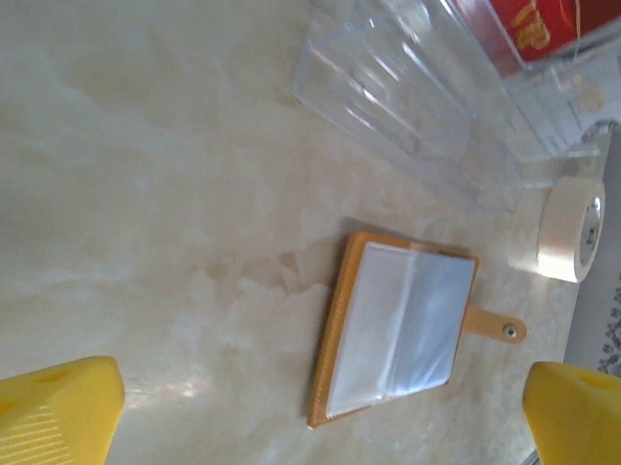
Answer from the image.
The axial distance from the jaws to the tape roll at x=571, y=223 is 0.31 m.
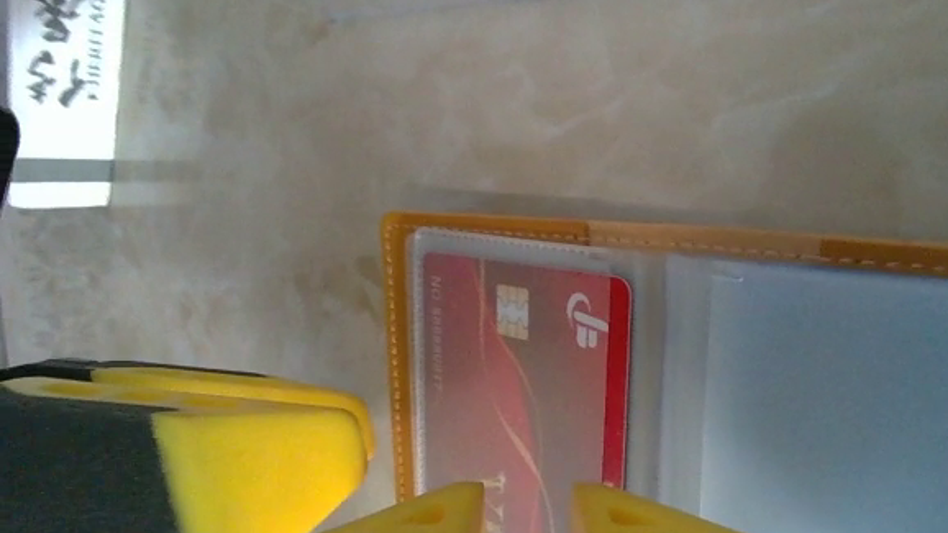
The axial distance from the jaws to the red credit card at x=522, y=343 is 0.05 m.
